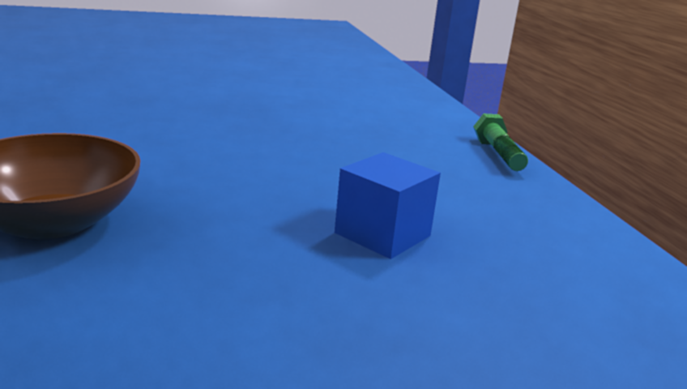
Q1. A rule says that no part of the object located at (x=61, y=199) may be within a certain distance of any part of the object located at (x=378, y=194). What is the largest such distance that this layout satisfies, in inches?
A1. approx. 4.5 inches

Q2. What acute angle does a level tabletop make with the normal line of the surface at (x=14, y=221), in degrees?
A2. approx. 30°

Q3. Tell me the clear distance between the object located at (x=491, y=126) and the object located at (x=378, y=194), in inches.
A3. approx. 5.2 inches

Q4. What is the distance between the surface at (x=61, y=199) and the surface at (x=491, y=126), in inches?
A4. approx. 14.2 inches

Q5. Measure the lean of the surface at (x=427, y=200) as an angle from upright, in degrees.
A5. approx. 0°

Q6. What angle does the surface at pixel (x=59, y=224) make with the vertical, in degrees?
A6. approx. 37°

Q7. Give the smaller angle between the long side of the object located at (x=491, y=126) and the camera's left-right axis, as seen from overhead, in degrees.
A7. approx. 86°

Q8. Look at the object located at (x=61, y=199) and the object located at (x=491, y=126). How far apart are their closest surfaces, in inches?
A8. approx. 10.8 inches

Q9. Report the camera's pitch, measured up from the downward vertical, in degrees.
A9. approx. 66°

